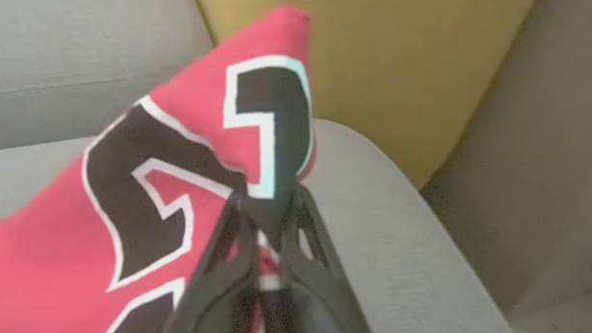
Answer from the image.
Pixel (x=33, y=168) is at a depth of 0.331 m.
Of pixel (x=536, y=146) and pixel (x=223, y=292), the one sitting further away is pixel (x=536, y=146).
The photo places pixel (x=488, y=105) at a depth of 0.616 m.
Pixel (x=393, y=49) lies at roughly 0.470 m from the camera.
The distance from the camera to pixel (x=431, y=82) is 0.531 m.
